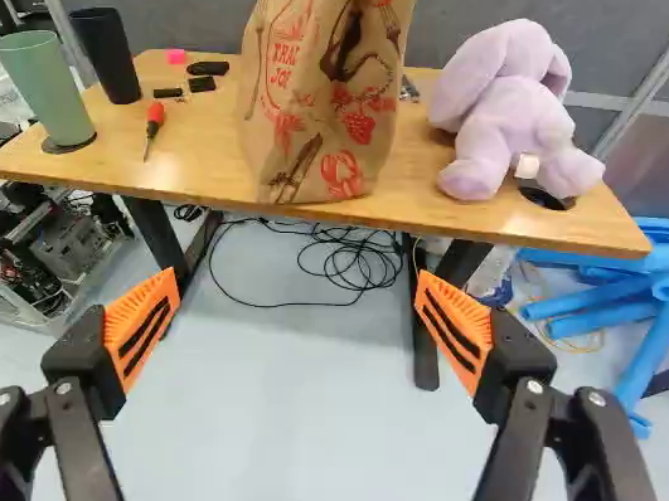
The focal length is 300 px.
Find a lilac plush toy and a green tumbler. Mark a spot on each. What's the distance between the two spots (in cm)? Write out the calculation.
Lilac plush toy: pixel (512, 110), depth ≈ 42.7 cm
Green tumbler: pixel (47, 86), depth ≈ 47.2 cm
Gap across the image ≈ 70.8 cm
Depth gap = 47.2 − 42.7 = 4.5 cm
Distance = √(gap across the image² + depth gap²) = √(70.8² + 4.5²) = 70.9 cm
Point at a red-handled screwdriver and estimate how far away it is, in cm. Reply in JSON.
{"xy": [155, 120], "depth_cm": 58.4}
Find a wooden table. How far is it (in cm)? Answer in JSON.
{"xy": [197, 184], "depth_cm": 48.0}
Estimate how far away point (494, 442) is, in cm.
9.1
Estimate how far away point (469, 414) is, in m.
0.872
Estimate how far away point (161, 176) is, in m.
0.492
